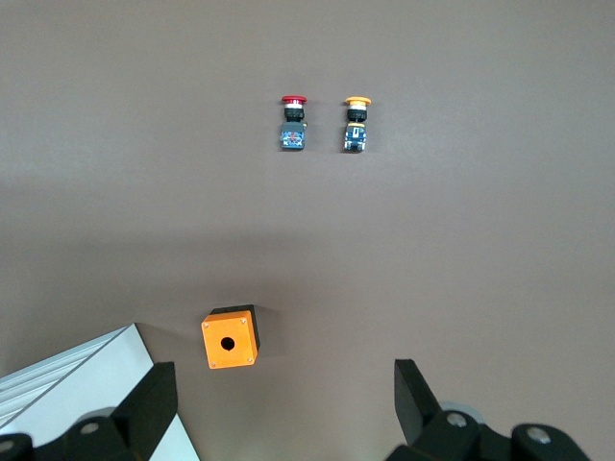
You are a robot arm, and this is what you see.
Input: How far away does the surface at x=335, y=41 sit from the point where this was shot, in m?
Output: Its depth is about 0.564 meters.
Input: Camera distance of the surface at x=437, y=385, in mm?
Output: Maybe 638 millimeters.
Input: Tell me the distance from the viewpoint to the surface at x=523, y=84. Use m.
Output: About 0.565 meters from the camera.
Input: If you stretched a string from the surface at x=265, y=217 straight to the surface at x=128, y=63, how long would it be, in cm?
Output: Straight line: 32.3 centimeters.
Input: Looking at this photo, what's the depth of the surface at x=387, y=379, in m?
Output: 0.640 meters or so.
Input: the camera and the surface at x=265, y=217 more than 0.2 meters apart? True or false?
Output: True
